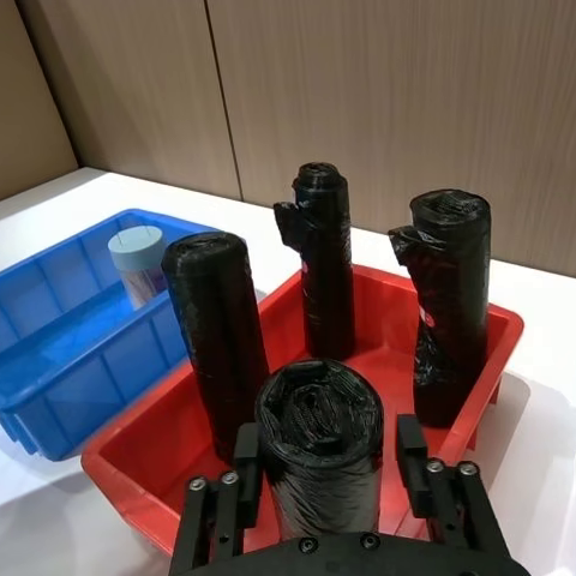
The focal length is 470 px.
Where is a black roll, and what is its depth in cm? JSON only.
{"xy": [318, 413], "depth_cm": 15.7}
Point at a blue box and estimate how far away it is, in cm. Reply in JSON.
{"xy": [45, 345], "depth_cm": 44.5}
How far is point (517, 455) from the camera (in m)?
0.319
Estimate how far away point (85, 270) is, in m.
0.487
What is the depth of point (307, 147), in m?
0.576
